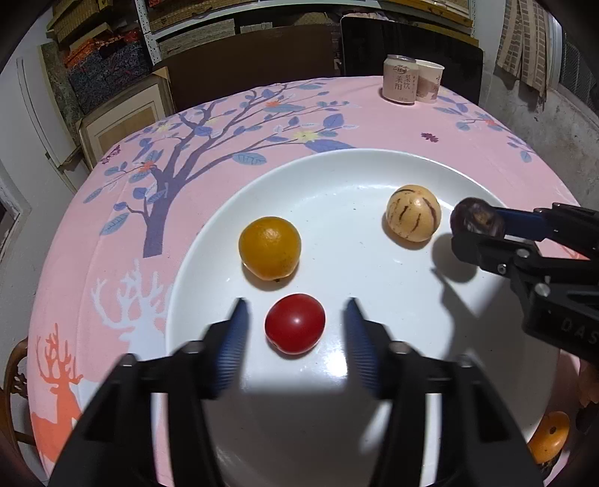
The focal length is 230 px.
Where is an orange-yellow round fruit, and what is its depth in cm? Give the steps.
Position in the image: (269, 242)
Edge pixels: (269, 216), (269, 280)
Span in pixels = 280 - 216 = 64 px
Actual span ≈ 3.6 cm
Distance = focal length * actual span / span in pixels = 230 * 3.6 / 64 = 12.9 cm
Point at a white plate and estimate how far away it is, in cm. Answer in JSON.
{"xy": [294, 423], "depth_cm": 9.5}
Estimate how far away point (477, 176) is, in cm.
20.3
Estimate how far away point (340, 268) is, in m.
0.15
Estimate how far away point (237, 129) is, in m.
0.30
